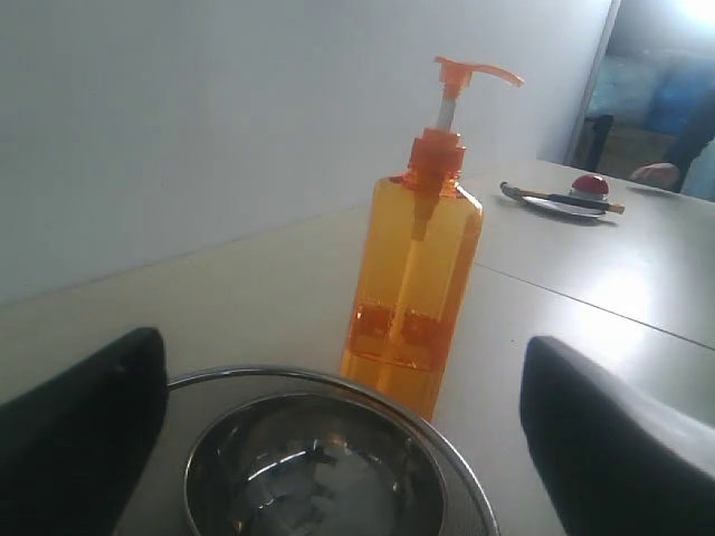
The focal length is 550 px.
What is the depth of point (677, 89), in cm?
278.0
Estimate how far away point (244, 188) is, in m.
0.735
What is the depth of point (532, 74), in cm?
149.9
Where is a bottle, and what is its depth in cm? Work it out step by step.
Position in the image: (426, 220)
Edge pixels: (371, 219), (476, 247)
Size in pixels = √((476 − 371)² + (247 − 219)²) = 109 px
Physical size ≈ 7.3 cm
Depth = focal length × physical size ÷ size in pixels = 550 × 7.3 ÷ 109 = 36.8 cm
